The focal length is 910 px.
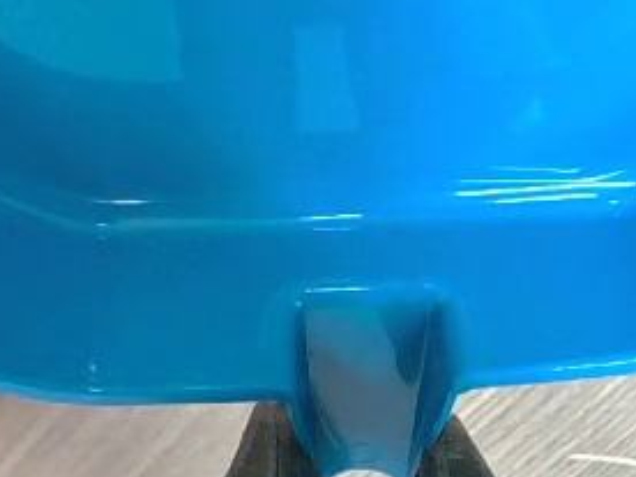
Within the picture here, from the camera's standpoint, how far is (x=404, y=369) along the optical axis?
11.6cm

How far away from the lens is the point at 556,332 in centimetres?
10.6

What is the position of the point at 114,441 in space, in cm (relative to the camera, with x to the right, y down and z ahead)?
(-5.9, 5.9, 26.6)

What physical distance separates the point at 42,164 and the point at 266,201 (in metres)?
0.027

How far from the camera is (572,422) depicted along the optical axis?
254 millimetres

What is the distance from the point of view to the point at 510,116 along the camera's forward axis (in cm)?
11.1

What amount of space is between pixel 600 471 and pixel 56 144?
8.08 inches

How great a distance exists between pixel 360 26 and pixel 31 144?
42 mm

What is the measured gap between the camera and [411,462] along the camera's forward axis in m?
0.119

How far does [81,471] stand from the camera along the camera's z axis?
0.272m

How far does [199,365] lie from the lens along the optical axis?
0.108 meters

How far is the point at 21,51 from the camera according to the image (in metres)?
0.105

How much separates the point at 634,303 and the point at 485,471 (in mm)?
28

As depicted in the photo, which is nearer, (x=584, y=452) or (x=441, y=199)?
(x=441, y=199)

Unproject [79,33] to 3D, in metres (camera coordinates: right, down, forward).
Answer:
(-0.026, -0.022, 0.104)

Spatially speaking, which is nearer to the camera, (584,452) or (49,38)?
(49,38)

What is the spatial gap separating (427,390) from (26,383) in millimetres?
48

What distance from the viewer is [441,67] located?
108 mm

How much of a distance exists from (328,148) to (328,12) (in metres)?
0.017

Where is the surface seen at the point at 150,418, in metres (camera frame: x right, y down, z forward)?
(-0.048, 0.052, 0.262)

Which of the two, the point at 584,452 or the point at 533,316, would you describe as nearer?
the point at 533,316
